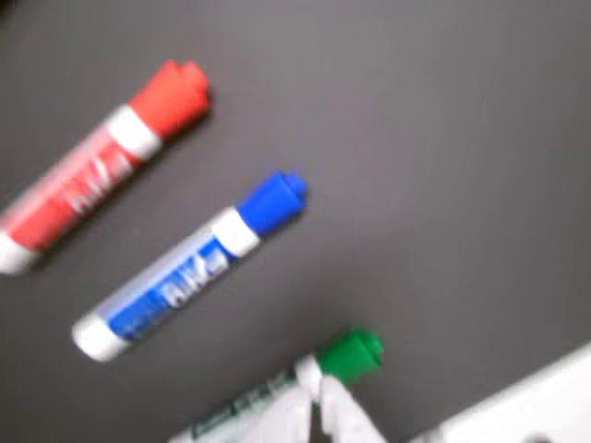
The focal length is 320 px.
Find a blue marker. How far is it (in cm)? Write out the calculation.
Location: (188, 268)
Opposite edges: (81, 351), (301, 180)
Apparent span = sqrt((301 - 81)^2 + (351 - 180)^2) = 279 px
Actual span ≈ 12.7 cm
Distance = focal length * actual span / apparent span = 320 * 12.7 / 279 = 14.6 cm
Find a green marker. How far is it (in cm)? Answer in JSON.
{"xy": [347, 359], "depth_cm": 14.3}
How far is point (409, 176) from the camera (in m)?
0.139
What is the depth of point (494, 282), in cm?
14.7
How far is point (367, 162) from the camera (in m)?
0.140
